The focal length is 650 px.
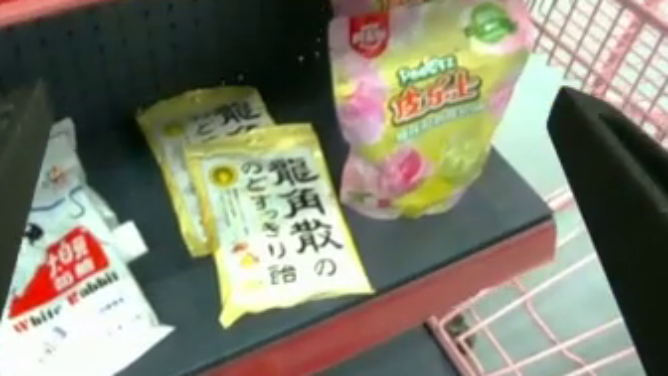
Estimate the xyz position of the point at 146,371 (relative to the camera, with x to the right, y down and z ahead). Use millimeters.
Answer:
(-148, 144, 512)

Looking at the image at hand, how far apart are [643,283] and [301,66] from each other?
644mm

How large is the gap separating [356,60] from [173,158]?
0.211 m

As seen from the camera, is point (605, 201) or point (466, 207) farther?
point (466, 207)

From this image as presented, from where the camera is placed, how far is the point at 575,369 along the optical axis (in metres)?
1.095

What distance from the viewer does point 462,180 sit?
62.2cm

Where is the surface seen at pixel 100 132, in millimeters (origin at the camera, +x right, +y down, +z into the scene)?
(-243, -56, 658)

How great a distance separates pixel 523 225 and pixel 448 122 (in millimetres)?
138

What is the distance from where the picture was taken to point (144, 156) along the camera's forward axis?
0.641m

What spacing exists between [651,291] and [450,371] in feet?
2.935

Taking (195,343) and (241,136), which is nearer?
(195,343)

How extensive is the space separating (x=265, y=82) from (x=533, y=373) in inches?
25.86

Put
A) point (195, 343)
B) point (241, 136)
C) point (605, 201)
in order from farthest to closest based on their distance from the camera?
point (241, 136), point (195, 343), point (605, 201)

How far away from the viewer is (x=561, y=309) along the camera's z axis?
1173 mm

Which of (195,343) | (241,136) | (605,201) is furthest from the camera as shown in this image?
(241,136)

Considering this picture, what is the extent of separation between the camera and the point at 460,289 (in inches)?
24.82

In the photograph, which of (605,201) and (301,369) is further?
(301,369)

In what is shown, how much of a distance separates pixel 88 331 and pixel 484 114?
37.2 centimetres

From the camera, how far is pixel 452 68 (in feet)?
1.777

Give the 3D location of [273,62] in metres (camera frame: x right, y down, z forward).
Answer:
(-0.068, -0.136, 0.711)

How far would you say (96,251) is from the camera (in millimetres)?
521

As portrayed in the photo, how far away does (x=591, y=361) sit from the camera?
1.112 m

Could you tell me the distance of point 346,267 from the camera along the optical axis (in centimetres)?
57.6
